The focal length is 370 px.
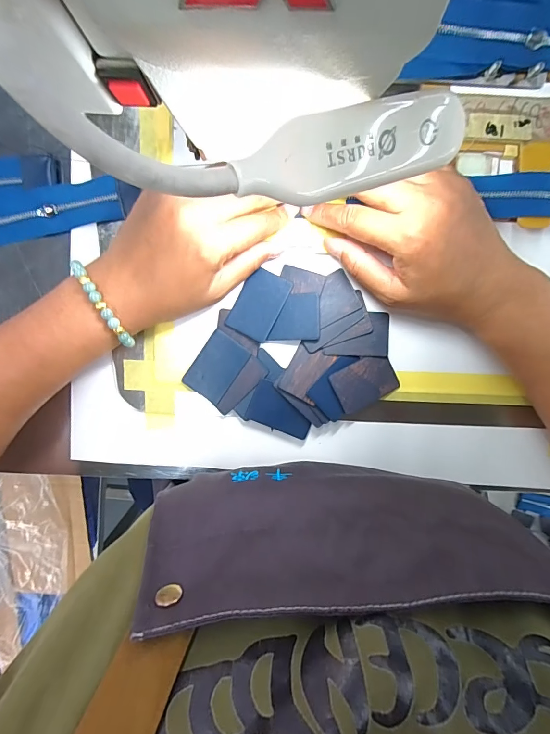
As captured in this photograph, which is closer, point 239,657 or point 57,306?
point 239,657

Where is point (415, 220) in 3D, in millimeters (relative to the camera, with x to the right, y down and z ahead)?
(86, -90, 228)

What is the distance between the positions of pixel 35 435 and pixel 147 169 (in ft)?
1.02

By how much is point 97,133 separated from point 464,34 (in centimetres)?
29.1

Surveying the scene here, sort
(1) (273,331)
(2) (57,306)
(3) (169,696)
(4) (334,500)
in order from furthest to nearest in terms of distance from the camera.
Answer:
1. (1) (273,331)
2. (2) (57,306)
3. (4) (334,500)
4. (3) (169,696)

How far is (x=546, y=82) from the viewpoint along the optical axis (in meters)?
0.27

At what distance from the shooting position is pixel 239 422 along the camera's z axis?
30.4cm

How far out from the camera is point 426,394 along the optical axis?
0.985 ft

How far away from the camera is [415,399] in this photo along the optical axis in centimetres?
30.2

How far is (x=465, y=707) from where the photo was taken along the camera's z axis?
5.81 inches

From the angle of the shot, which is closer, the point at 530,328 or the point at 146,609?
the point at 146,609

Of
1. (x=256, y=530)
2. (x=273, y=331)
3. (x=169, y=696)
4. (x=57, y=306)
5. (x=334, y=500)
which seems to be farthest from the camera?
(x=273, y=331)

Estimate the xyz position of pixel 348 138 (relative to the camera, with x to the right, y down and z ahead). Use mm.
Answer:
(26, -82, 133)

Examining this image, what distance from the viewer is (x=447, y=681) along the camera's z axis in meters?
0.15

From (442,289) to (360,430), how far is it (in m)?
0.13

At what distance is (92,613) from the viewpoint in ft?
0.57

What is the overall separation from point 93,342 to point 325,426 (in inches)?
7.27

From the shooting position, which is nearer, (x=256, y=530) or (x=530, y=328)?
(x=256, y=530)

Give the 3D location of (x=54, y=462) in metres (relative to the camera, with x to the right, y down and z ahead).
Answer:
(-0.212, 0.092, 0.357)

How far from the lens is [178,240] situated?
0.22 m

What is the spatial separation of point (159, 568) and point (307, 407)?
15.2 cm

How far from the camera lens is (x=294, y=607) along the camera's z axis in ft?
0.53

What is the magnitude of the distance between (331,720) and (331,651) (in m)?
0.02
